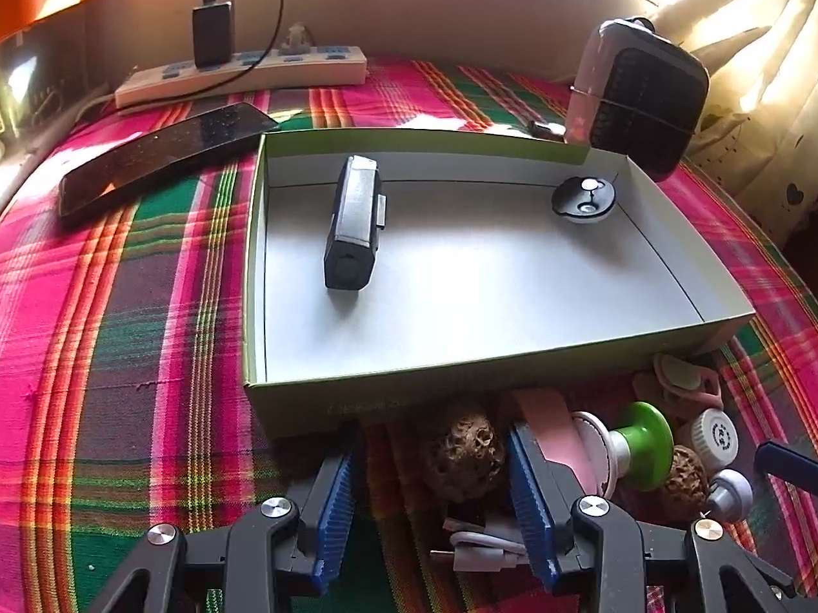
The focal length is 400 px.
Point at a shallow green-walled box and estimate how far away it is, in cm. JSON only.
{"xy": [488, 294], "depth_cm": 17.6}
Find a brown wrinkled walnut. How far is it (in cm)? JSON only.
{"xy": [458, 445], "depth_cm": 10.4}
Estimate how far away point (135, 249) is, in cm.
15.7
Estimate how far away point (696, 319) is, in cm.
19.8
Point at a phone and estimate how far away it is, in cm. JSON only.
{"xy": [150, 160], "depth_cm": 18.7}
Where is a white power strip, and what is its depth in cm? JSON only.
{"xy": [326, 64], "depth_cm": 29.8}
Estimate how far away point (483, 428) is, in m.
0.109
